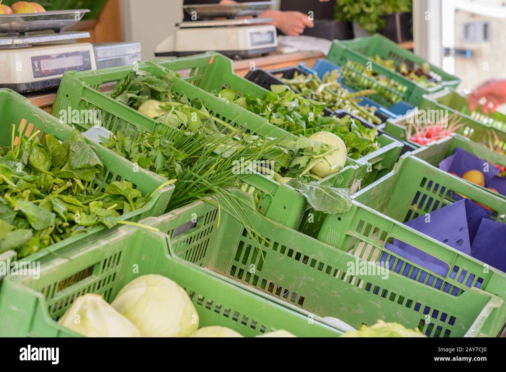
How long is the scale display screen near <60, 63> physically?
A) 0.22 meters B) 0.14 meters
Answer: B
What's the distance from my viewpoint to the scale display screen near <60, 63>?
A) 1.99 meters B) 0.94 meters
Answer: A
